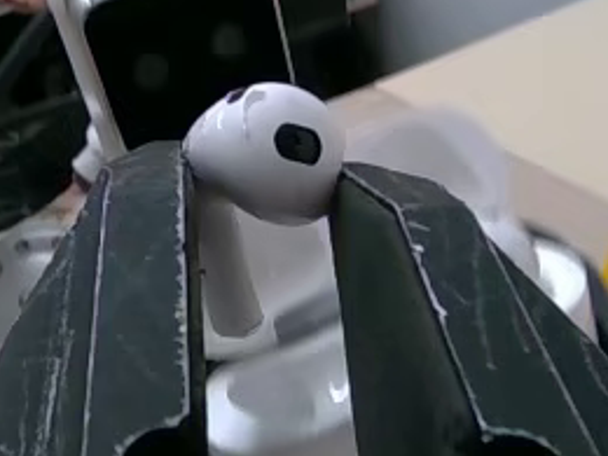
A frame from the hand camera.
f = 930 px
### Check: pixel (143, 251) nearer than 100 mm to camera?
yes

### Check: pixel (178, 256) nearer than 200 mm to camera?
yes

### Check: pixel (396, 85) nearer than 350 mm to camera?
no

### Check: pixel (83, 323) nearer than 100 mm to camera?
yes

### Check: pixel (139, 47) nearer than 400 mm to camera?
yes

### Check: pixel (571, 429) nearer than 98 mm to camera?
yes

